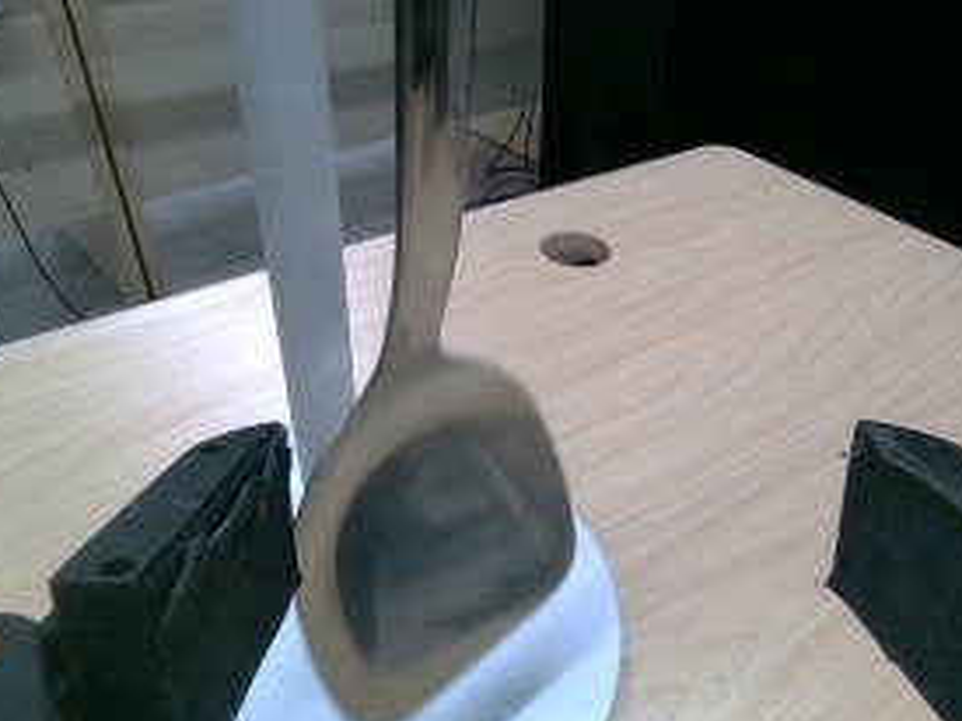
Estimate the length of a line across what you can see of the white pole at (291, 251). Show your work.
True span ≈ 1.8 cm
Edges: (264, 254), (341, 247)
Span in pixels = √((341 - 264)² + (254 - 247)²) = 77 px
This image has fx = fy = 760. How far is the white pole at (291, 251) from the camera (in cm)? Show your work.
Distance = focal length · true span / span in pixels = 760 · 1.8 / 77 = 17.8 cm
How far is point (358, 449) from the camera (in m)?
0.162
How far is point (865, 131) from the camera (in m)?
1.023
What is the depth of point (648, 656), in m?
0.295
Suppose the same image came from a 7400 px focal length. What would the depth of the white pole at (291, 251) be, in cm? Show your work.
Distance = focal length · true span / span in pixels = 7400 · 1.8 / 77 = 173.0 cm
